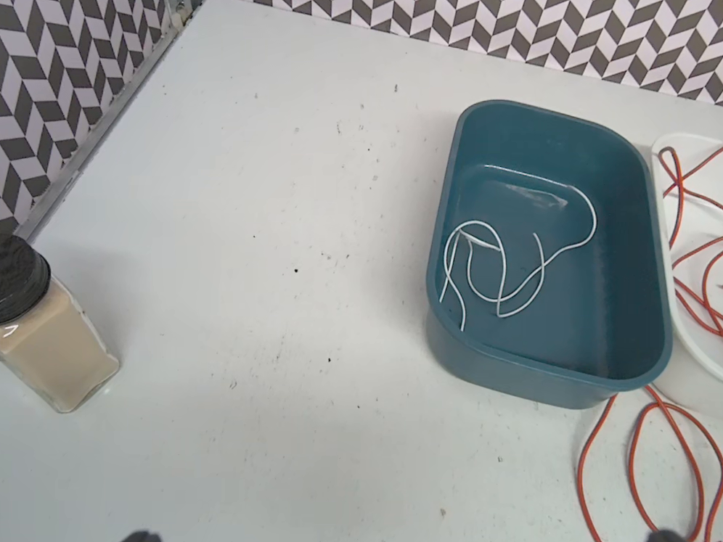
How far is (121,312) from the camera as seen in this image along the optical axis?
0.36 meters

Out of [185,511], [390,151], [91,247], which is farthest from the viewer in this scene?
[390,151]

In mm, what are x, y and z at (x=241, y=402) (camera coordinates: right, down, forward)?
(-81, 84, 333)

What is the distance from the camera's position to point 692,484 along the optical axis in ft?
1.08

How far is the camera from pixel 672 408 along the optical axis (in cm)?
35.6

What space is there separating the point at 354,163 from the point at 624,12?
394 millimetres

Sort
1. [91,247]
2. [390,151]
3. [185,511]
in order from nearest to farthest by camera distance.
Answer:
[185,511] → [91,247] → [390,151]

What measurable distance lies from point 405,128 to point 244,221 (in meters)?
0.21

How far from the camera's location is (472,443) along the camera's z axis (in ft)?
1.08

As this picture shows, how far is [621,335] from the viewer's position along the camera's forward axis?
1.204ft

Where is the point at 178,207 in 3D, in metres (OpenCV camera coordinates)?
(-0.156, -0.050, 0.422)

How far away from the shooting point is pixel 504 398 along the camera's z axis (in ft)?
1.15

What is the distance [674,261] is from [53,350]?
49.5cm

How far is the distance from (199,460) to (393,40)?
20.15 inches

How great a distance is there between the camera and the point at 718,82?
619 mm

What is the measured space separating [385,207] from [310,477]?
23.2cm

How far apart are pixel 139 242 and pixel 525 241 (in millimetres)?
331

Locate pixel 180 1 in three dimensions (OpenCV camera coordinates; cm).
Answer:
(-23.5, -33.0, 63.9)

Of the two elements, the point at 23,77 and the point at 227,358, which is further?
the point at 23,77

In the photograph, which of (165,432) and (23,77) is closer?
(165,432)

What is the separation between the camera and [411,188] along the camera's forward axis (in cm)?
46.9

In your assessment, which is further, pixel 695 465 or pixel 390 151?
pixel 390 151

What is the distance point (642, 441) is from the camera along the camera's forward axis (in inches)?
13.53
